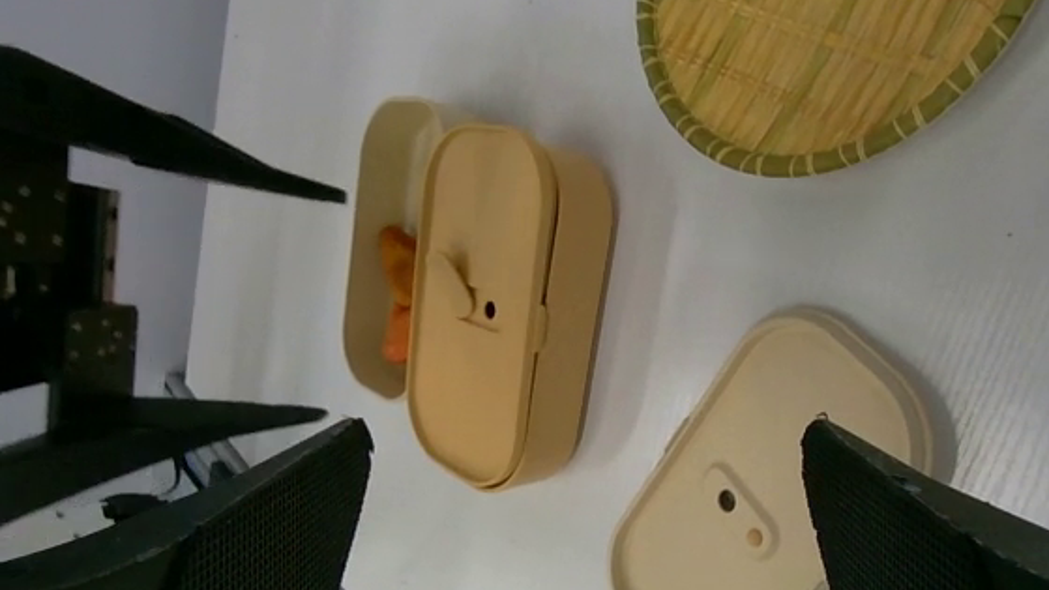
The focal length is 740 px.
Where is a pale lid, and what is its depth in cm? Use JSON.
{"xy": [484, 238], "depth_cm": 38.5}
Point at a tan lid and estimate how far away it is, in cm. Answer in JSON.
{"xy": [718, 572], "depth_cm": 33.0}
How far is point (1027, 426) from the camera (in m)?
0.251
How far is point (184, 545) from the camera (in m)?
0.085
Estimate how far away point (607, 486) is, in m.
0.390
